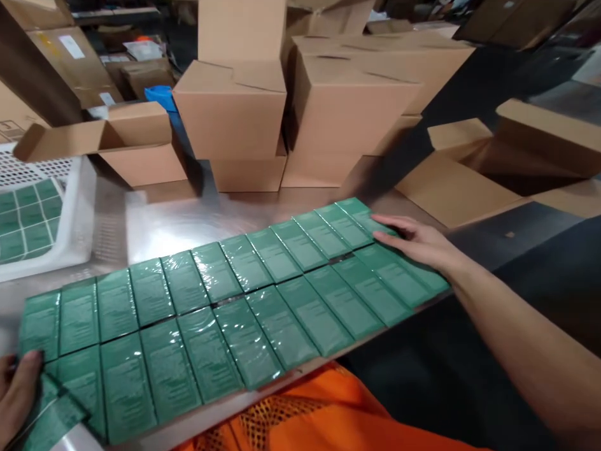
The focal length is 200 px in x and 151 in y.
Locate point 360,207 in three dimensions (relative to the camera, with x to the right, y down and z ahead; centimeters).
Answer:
(10.9, -4.7, 44.3)

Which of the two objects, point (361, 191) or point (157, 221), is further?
point (361, 191)

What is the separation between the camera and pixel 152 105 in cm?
38.2

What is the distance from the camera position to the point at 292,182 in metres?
0.472

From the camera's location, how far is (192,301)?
0.866 ft

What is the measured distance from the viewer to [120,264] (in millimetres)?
301

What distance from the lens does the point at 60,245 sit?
7.62 inches

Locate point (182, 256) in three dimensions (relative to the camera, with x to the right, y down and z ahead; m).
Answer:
(-0.196, 0.071, 0.299)

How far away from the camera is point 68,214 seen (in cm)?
22.0

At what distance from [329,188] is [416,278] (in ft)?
0.940

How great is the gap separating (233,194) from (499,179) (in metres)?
0.540

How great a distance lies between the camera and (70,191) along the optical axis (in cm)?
24.1

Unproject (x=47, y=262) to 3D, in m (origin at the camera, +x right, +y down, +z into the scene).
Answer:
(-0.328, 0.066, 0.185)

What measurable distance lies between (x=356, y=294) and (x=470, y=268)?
150 mm

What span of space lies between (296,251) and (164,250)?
0.371m

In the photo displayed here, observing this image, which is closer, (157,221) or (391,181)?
(157,221)

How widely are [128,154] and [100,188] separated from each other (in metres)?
0.136

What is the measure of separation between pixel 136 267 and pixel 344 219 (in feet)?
1.255

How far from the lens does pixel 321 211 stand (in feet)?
1.378

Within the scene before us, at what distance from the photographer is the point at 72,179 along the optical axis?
254 mm
